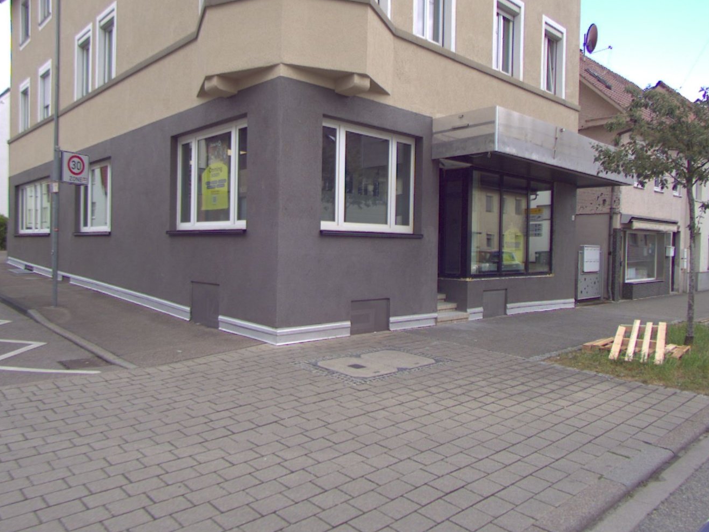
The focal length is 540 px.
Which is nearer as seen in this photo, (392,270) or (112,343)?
(112,343)

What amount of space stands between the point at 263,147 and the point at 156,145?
11.2ft

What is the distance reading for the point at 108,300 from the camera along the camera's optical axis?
10501 millimetres

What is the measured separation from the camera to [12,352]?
21.4 ft

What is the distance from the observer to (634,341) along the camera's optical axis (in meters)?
7.93

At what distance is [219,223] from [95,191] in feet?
19.9

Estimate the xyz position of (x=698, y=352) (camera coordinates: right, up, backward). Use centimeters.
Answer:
(435, -105, -741)

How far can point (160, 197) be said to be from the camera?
9789 millimetres

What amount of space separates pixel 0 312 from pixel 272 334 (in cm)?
569

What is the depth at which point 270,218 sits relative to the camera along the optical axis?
7479mm

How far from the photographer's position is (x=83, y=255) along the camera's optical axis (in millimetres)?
12841

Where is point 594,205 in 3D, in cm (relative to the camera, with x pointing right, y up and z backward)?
(712, 176, -1695)

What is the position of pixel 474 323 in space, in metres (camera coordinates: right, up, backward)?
(2.19, -1.01, -10.26)

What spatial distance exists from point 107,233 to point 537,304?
9.93 metres

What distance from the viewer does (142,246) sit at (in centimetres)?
1042

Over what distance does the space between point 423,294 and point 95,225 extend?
828cm

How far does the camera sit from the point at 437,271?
1123 centimetres

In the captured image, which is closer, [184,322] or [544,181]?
[184,322]

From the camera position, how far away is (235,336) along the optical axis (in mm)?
7717

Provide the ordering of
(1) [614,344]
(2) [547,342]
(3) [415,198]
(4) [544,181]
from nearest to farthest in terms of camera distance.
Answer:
(1) [614,344] < (2) [547,342] < (3) [415,198] < (4) [544,181]

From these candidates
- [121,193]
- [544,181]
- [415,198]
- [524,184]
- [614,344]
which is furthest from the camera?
[524,184]

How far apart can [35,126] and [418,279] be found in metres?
13.3

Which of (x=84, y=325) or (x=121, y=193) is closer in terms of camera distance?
(x=84, y=325)
